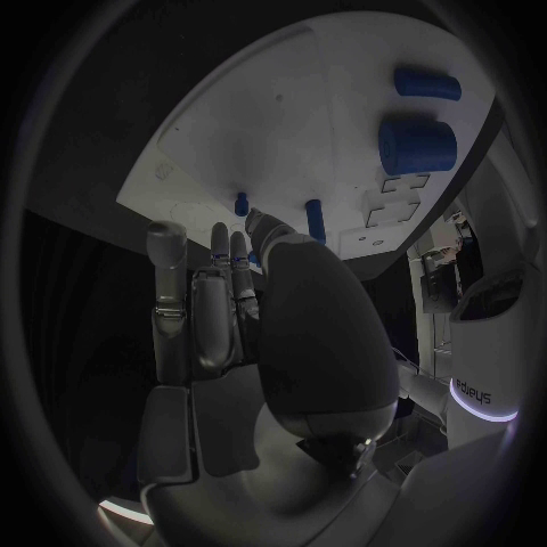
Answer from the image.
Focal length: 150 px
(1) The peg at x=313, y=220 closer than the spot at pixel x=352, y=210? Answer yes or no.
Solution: yes
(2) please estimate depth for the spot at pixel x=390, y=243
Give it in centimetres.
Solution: 26.9 cm
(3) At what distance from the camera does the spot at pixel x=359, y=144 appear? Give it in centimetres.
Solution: 9.7 cm
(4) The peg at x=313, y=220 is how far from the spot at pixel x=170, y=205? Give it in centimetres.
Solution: 16.1 cm
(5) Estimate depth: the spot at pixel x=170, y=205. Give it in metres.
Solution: 0.152 m
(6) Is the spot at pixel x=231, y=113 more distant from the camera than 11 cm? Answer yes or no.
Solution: no
